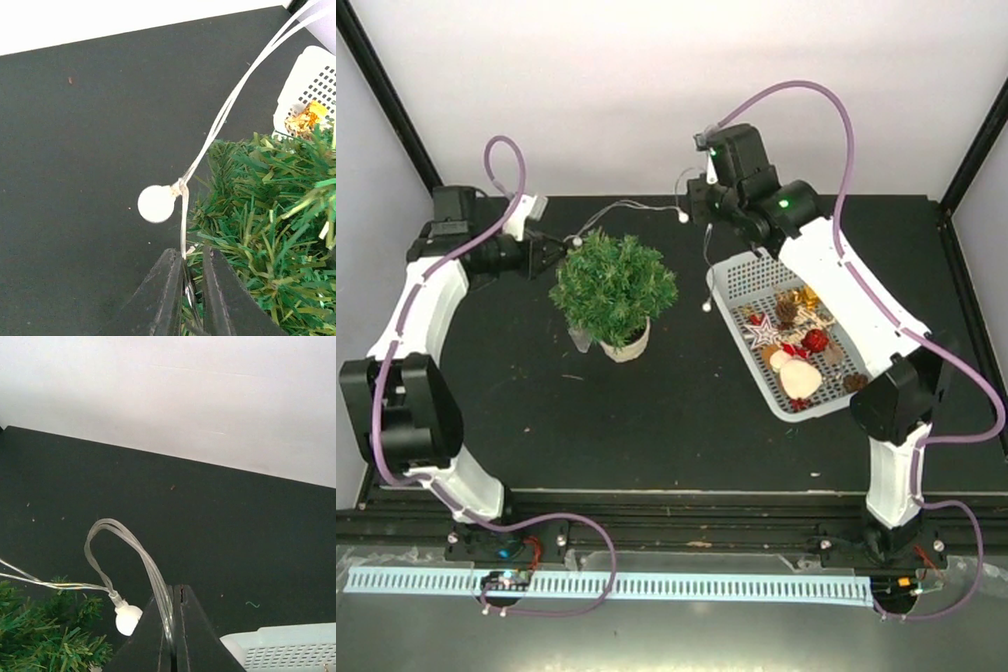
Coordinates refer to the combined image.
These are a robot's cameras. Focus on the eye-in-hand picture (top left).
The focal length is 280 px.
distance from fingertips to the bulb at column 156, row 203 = 25.9cm.
